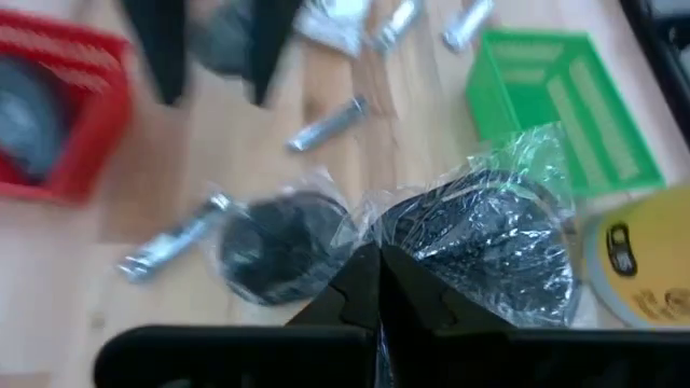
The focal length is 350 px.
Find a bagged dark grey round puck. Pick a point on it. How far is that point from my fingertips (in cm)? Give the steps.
Where the fingertips would meet: pixel (379, 255), depth: about 10.9 cm
Bagged dark grey round puck: pixel (281, 259), depth: about 23.7 cm
Forward = object depth - fingertip depth = 23.7 - 10.9 = 12.8 cm
Right of the fingertips: about -5.3 cm
Down from the fingertips: about 2.4 cm
Total distance = sqrt(forward^2 + right^2 + down^2) = sqrt(12.8^2 + (-5.3)^2 + 2.4^2) = 14.1 cm
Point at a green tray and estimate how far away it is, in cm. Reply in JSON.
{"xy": [540, 84], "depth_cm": 34.6}
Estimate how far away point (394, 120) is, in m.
0.309
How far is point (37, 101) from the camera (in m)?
0.205
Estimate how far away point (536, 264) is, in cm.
12.7
